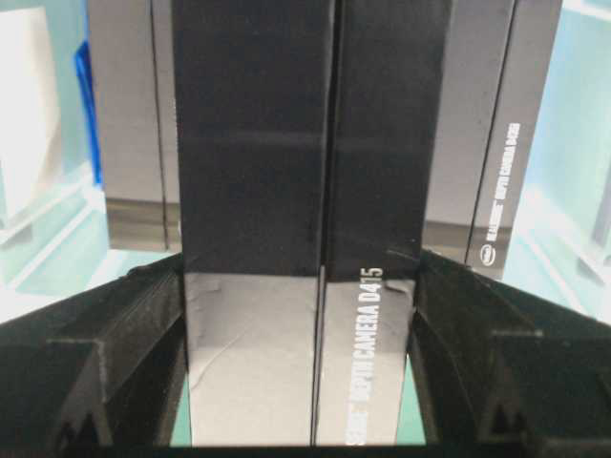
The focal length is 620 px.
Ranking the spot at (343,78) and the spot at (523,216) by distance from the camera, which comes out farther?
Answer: the spot at (523,216)
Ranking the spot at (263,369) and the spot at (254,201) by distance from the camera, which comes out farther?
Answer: the spot at (263,369)
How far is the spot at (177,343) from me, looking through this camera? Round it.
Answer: approx. 5 inches
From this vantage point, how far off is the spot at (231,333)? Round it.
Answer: approx. 6 inches
